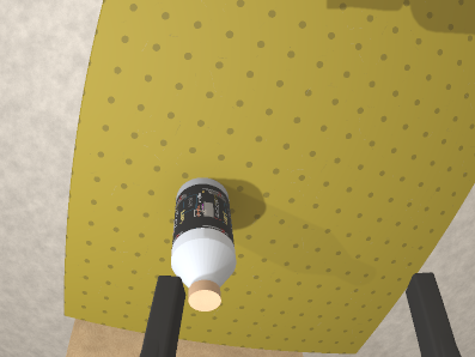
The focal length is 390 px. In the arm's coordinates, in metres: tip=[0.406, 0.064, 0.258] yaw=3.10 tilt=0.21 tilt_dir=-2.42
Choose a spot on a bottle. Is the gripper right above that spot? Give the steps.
Bottle: pixel (202, 241)
Going straight down, the gripper lands at: (233, 64)
Error right in the image ≈ -0.043 m
Error up in the image ≈ -0.139 m
Image right, in the arm's axes = (cos(yaw), sin(yaw)) = (cos(3.10), sin(3.10)) = (-0.999, 0.042)
Image up, in the arm's axes = (-sin(yaw), cos(yaw)) = (-0.042, -0.999)
Move = error right × image right + error up × image up = -0.043 × (-0.999, 0.042) + (-0.139) × (-0.042, -0.999) = (0.049, 0.137) m
Goal = tip + move = (0.406, 0.064) + (0.049, 0.137) = (0.455, 0.201) m
Distance to move = √(0.049² + 0.137²) = 0.145 m
Lined up (within 0.02 m)? 0.145 ≥ 0.02, so no
